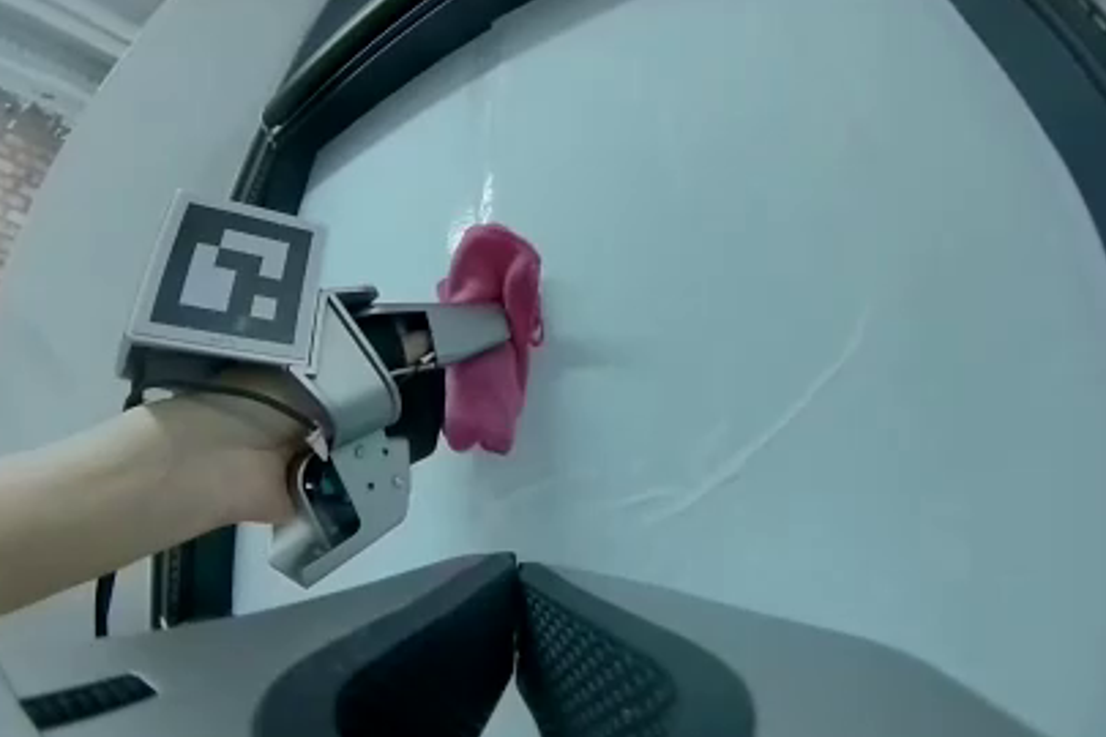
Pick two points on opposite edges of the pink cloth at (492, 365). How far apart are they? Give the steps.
Real size ~ 13.7 cm
Opposite edges: (486, 224), (496, 451)
Size in the image = sqrt((496 - 486)**2 + (451 - 224)**2) = 227 px
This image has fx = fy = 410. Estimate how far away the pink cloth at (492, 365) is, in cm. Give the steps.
Depth = focal length * real size / size in the image = 410 * 13.7 / 227 = 24.7 cm
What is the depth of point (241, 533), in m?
0.448
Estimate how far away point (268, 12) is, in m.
0.642
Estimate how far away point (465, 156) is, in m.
0.381
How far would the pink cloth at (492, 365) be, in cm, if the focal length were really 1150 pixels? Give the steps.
Depth = focal length * real size / size in the image = 1150 * 13.7 / 227 = 69.4 cm
